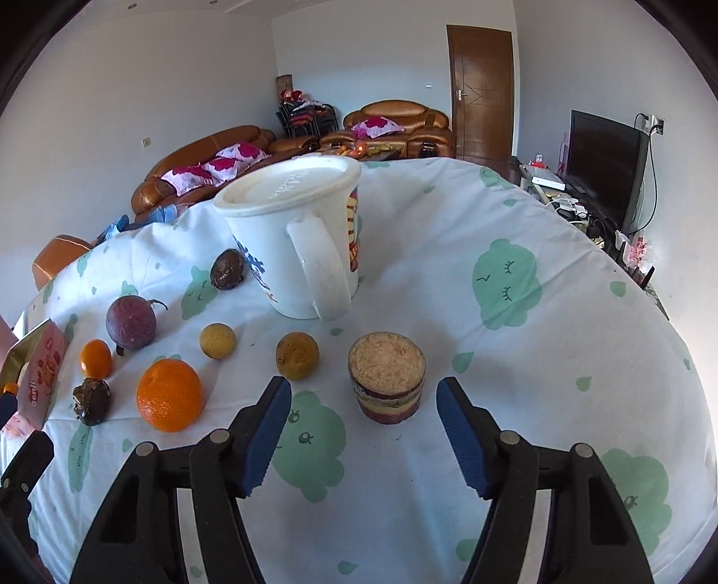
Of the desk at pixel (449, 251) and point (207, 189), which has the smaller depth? The desk at pixel (449, 251).
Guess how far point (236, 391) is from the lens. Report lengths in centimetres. About 15.9 centimetres.
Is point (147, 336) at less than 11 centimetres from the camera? No.
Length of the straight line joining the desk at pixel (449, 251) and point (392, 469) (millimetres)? About 152 millimetres.
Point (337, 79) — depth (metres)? About 2.997 metres.
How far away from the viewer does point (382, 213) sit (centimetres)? About 25.4 centimetres.
